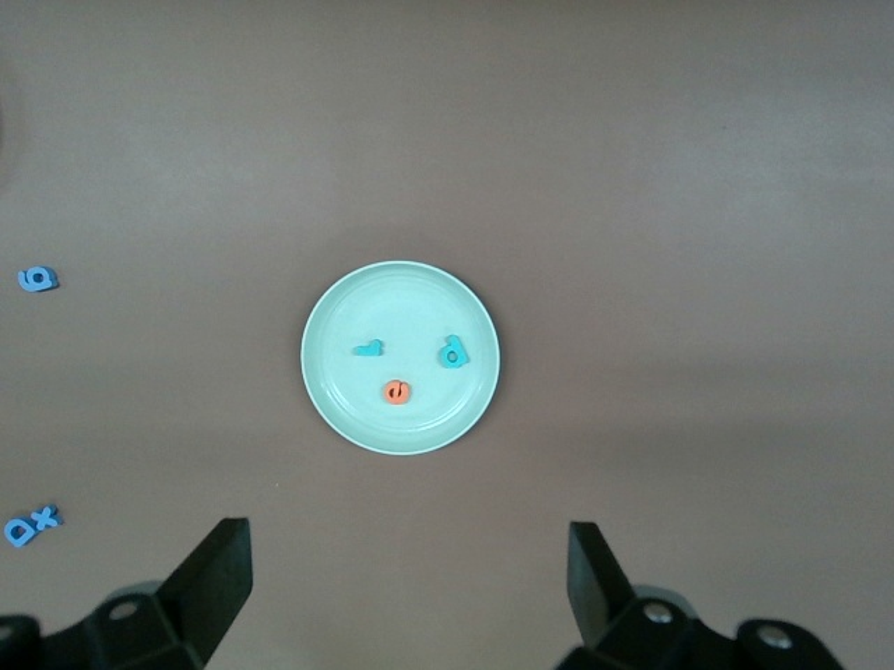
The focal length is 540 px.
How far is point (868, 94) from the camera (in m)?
0.51
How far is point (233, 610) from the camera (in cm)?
13.7
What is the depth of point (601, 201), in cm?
53.4
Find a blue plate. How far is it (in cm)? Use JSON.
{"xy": [398, 324], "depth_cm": 55.4}
